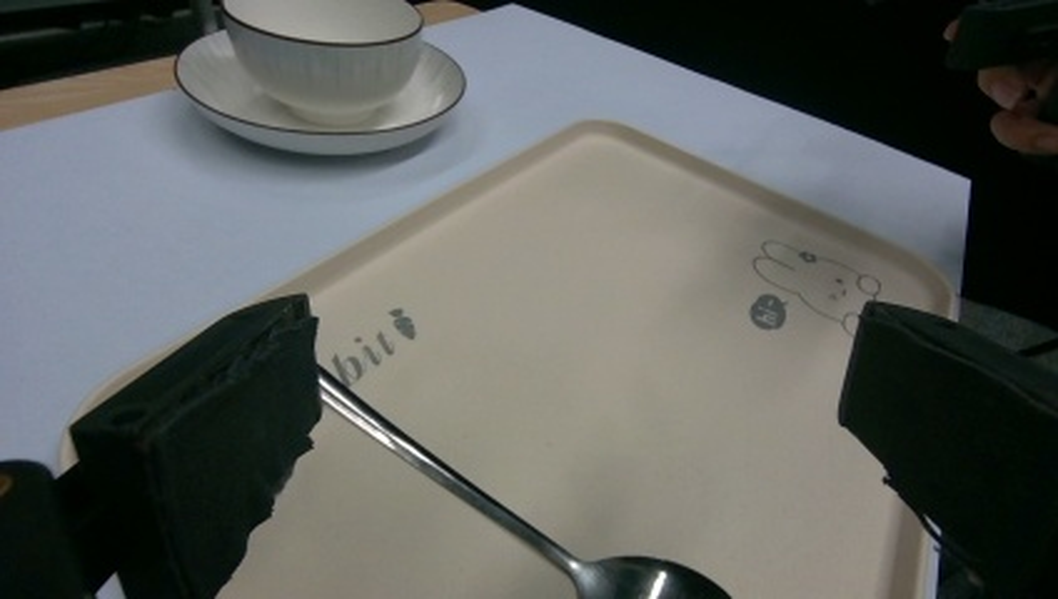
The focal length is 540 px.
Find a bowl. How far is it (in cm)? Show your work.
Position in the image: (325, 51)
Opposite edges: (240, 62), (415, 62)
Size in the image = 415 − 240 = 175 px
Actual size ≈ 9.9 cm
Distance from the camera = focal length × actual size ÷ size in the image = 540 × 9.9 ÷ 175 = 30.5 cm
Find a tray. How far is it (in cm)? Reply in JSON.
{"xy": [590, 323], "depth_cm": 26.7}
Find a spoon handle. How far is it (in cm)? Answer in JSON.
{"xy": [340, 398], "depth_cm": 21.3}
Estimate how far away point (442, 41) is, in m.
0.517
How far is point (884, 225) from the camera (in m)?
0.390
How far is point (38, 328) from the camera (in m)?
0.217
